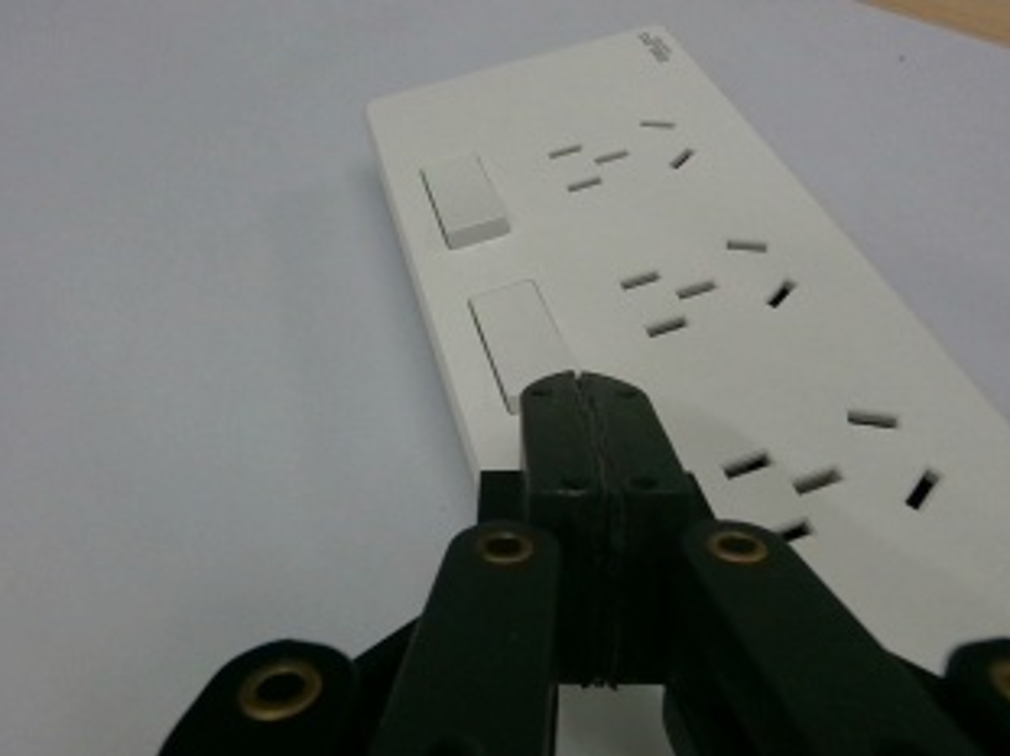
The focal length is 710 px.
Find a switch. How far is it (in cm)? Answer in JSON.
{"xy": [524, 345], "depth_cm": 13.2}
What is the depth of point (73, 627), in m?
0.14
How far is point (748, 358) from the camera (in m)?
0.13
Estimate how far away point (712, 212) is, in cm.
14.8
